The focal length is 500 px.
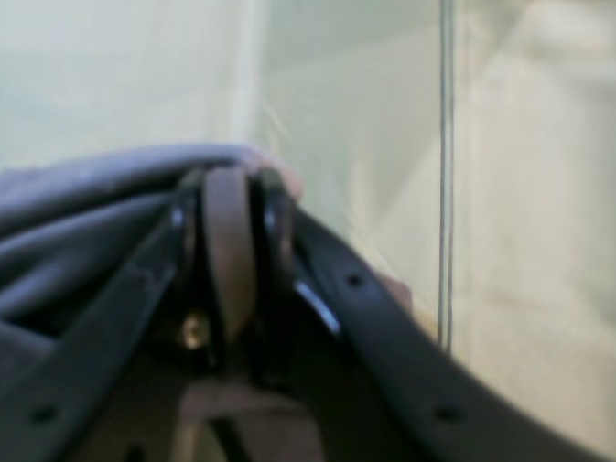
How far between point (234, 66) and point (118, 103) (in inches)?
3.18

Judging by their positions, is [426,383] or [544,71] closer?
[426,383]

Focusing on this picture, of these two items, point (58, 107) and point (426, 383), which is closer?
point (426, 383)

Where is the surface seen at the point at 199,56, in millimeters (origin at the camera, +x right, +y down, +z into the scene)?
(-75, -118, 336)

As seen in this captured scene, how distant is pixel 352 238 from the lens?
0.295 meters

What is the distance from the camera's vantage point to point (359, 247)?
0.293m

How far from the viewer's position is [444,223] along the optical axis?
0.302m

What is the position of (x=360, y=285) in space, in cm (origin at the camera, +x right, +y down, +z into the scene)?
(0.8, 0.9, 8.5)

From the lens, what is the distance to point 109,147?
30.6 cm

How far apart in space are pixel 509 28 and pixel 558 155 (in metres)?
0.099

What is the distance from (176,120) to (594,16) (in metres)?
0.292

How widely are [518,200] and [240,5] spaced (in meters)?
0.225

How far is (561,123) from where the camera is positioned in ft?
1.095

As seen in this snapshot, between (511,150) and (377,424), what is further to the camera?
(511,150)

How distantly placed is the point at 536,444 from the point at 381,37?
1.094ft

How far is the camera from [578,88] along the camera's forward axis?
0.345 meters

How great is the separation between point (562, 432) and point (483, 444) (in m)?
0.247

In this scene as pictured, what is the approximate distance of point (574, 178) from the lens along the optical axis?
0.319m

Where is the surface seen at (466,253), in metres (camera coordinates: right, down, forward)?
(0.088, 0.013, 0.296)

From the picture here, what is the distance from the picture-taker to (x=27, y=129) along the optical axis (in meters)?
0.307

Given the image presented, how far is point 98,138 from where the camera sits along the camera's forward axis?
1.010ft
